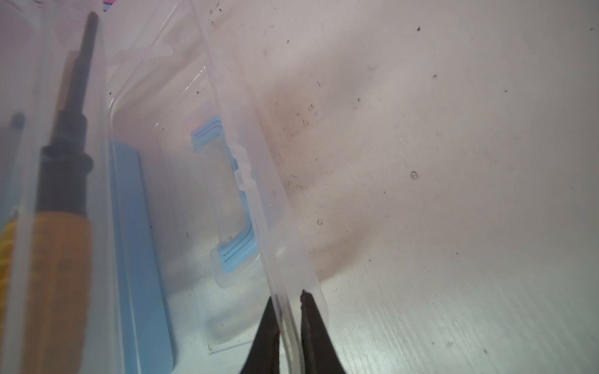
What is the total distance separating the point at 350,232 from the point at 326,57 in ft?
0.485

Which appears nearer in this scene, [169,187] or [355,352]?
[355,352]

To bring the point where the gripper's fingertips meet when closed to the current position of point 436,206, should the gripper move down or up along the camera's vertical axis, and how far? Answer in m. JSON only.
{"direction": "up", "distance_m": 0.038}

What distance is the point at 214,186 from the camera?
0.698 feet

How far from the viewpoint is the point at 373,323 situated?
14.8 cm

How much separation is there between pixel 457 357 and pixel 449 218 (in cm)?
8.0

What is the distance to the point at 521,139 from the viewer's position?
134 mm

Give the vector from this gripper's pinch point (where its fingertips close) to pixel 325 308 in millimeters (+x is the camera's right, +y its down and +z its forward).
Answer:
(30, 37, 67)

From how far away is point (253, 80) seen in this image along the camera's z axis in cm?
21.8

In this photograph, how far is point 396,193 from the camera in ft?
0.509

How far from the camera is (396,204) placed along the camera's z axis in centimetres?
15.4

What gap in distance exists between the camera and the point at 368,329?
14.9cm

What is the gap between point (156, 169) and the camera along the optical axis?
24.2cm

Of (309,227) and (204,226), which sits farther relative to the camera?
(204,226)

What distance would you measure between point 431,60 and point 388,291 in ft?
0.545

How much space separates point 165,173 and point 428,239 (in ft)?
0.844

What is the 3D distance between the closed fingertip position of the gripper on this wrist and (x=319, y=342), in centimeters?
3.2

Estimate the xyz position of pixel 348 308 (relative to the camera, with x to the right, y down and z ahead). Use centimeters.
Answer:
(4.6, 8.5, 15.6)

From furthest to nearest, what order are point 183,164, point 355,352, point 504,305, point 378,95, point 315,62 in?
point 183,164 > point 315,62 > point 378,95 > point 355,352 > point 504,305

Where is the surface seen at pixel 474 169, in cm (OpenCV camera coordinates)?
(12.6, -1.1, 14.1)

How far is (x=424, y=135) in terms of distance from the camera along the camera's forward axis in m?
0.154

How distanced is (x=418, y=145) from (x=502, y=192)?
56mm

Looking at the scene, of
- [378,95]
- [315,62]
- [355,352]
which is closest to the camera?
[355,352]

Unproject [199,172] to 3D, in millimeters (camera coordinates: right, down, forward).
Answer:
(-93, -13, 221)

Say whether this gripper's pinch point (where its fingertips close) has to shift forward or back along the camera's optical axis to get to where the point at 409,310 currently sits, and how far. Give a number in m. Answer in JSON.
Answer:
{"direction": "forward", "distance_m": 0.048}

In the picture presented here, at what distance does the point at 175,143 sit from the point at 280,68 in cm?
13.9
